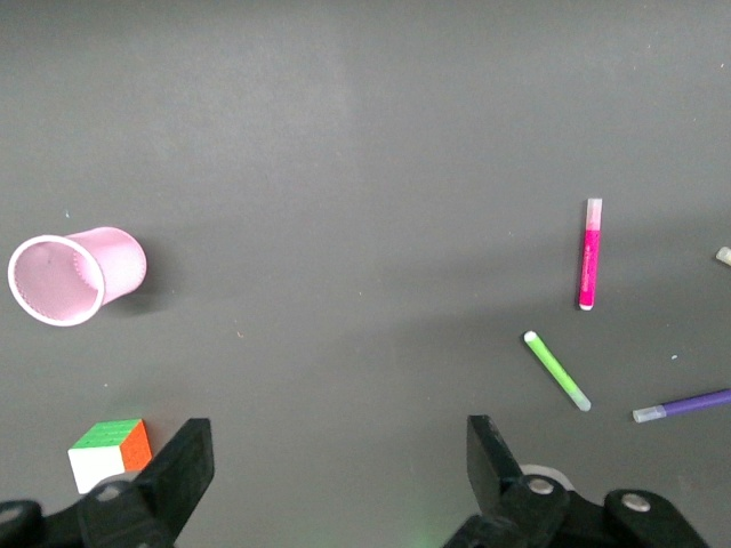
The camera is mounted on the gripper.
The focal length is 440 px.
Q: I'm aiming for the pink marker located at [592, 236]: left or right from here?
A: Right.
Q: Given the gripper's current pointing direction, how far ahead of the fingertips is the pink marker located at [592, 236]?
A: 349 mm.
